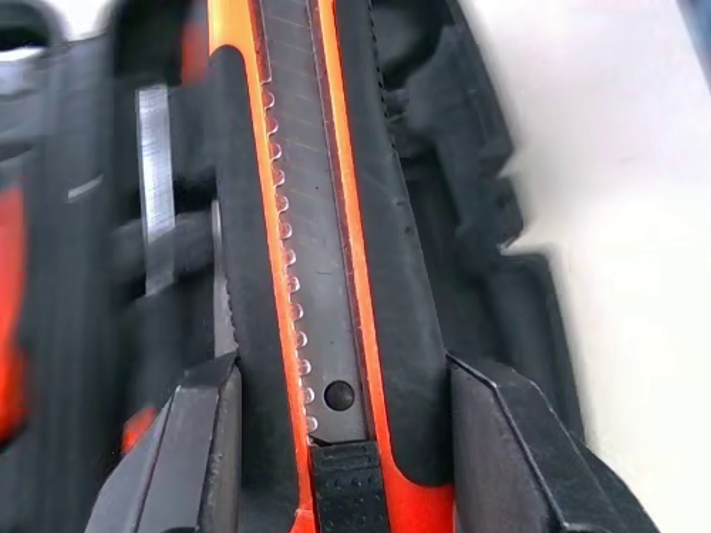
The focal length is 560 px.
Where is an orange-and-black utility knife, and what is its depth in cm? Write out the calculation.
Location: (347, 492)
Edges: (234, 327), (436, 316)
Apparent size = sqrt((436 - 234)**2 + (327 - 316)**2) = 202 px
Real size ~ 3.6 cm
Distance from the camera = focal length * real size / apparent size = 560 * 3.6 / 202 = 10.0 cm
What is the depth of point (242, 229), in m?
0.10
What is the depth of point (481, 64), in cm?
19.6
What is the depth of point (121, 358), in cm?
16.8
